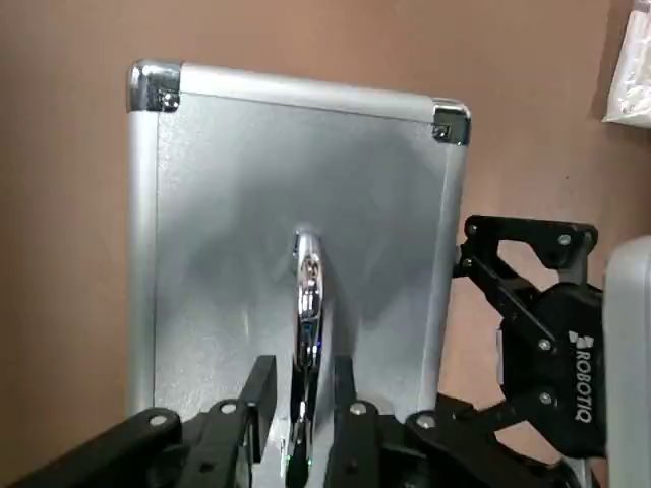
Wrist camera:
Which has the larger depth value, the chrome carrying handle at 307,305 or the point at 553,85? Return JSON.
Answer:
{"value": "point at 553,85"}
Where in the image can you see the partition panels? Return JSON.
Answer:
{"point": null}
